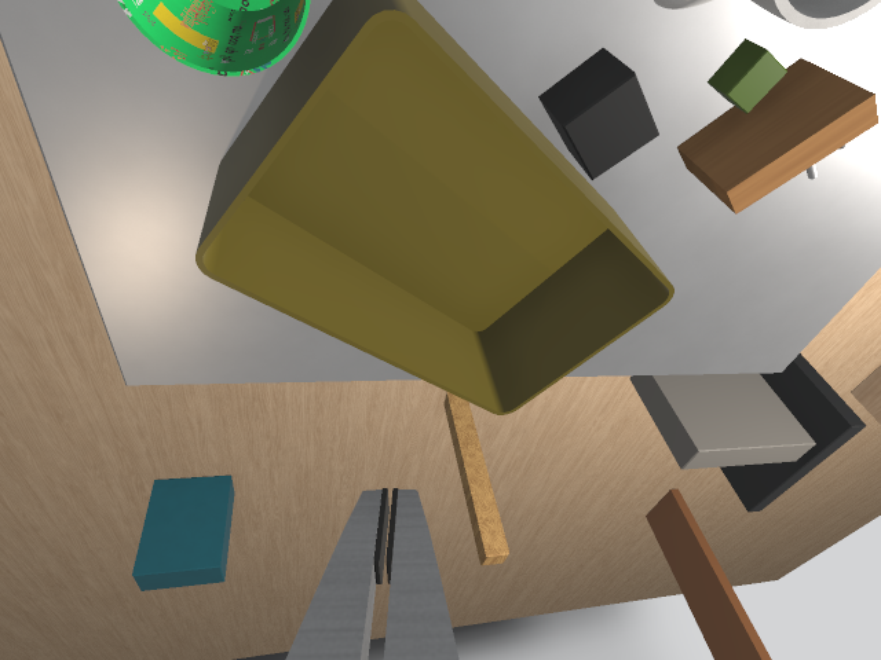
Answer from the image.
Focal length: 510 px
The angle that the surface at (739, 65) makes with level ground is 90 deg.
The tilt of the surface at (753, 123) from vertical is 0 deg.
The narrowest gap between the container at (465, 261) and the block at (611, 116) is 0.2 inches.
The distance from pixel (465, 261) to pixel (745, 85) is 8.3 inches.
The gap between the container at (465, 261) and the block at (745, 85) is 3.7 inches.
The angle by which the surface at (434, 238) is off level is 0 deg.
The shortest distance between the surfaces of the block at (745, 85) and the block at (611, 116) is 2.1 inches.
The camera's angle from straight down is 46 deg.
